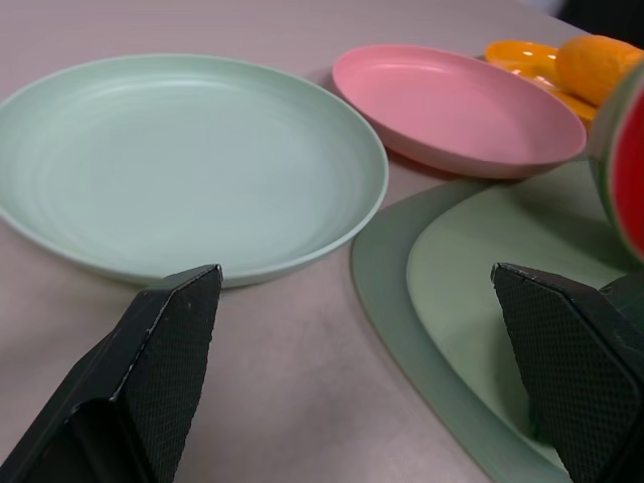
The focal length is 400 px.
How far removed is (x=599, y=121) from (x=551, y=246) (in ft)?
0.228

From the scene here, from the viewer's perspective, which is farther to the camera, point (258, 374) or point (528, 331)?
point (258, 374)

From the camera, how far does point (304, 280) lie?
0.178 meters

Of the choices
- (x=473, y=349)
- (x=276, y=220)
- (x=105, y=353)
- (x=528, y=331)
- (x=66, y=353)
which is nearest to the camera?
(x=105, y=353)

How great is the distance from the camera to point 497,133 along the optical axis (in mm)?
307

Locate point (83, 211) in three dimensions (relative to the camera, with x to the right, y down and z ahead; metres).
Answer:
(-0.108, -0.014, 0.178)

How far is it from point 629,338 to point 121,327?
0.276 feet

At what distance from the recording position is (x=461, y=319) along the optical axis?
17.3 centimetres

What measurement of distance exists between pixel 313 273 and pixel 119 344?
121 millimetres

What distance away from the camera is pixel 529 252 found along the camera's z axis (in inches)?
8.48

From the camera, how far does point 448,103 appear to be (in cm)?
32.6

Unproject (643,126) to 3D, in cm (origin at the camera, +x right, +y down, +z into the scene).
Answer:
(15.3, -5.6, 18.6)

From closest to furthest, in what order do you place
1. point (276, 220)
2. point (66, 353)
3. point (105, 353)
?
point (105, 353), point (66, 353), point (276, 220)

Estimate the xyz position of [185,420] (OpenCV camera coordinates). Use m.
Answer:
(-0.027, 0.035, 0.078)

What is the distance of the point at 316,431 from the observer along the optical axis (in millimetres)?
134

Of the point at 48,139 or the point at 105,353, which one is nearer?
the point at 105,353

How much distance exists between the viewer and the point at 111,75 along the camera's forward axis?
0.237 meters

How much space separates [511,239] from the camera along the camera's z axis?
219 mm

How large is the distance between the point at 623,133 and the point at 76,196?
10.23 inches

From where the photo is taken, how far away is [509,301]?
9.3 cm

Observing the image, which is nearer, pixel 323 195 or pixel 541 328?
pixel 541 328

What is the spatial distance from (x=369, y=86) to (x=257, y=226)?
0.183 meters

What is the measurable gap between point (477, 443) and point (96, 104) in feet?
0.838
